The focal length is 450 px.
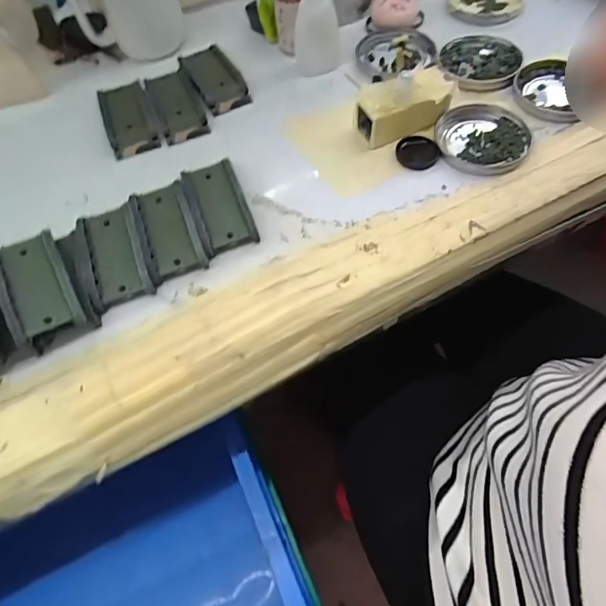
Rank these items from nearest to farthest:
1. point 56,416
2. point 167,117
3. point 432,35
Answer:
1. point 56,416
2. point 167,117
3. point 432,35

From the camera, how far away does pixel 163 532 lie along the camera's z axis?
0.418 m

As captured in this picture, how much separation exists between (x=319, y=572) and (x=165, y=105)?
0.886m

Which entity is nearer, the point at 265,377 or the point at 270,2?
the point at 265,377

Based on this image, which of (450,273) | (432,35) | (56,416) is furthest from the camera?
(432,35)

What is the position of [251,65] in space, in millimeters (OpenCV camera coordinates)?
(-54, -251, 473)

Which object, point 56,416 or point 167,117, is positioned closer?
point 56,416

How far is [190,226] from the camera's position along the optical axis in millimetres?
347

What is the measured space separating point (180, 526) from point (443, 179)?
39.2cm

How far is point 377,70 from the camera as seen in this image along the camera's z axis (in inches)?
17.64

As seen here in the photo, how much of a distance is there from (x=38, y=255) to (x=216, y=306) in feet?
0.449

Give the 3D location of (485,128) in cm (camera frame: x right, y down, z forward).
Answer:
(16.3, -15.6, 40.0)

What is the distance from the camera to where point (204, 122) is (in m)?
0.425

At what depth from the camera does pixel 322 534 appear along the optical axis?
0.931m

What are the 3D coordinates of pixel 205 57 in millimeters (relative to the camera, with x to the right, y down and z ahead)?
(-101, -254, 463)

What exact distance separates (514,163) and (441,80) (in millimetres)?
99

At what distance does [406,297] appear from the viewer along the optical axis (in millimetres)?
336

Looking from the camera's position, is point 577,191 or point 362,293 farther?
point 577,191

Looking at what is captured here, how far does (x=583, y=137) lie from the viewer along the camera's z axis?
1.254 ft

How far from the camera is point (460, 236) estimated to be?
0.342 meters

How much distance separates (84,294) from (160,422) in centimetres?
11.0

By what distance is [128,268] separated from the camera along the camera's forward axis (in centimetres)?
33.3

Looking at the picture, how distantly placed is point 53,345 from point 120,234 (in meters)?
0.096
